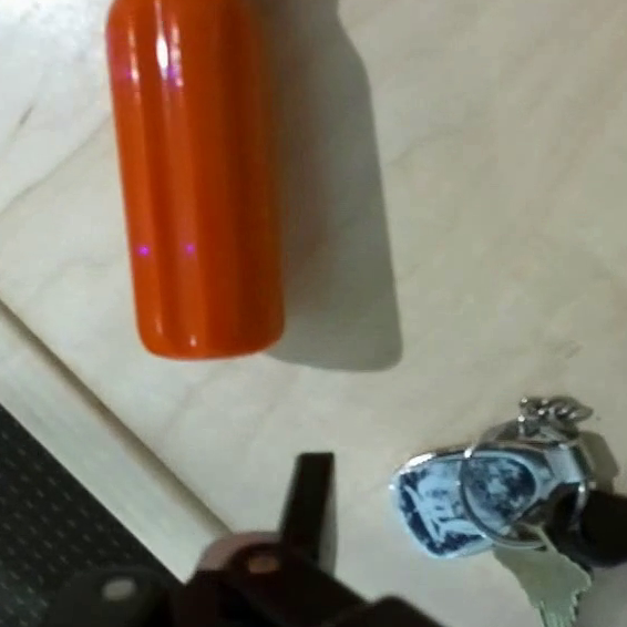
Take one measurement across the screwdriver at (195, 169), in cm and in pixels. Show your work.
Real size ~ 2.8 cm
Endpoints: (120, 177), (277, 162)
Size in the image = sqrt((277 - 120)**2 + (177 - 162)**2) = 158 px
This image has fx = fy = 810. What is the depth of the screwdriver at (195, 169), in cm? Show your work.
Depth = focal length * real size / size in the image = 810 * 2.8 / 158 = 14.4 cm
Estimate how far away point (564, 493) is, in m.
0.176
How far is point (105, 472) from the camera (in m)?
0.194
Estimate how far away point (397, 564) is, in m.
0.194
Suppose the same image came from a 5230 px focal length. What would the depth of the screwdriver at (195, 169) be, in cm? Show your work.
Depth = focal length * real size / size in the image = 5230 * 2.8 / 158 = 92.7 cm
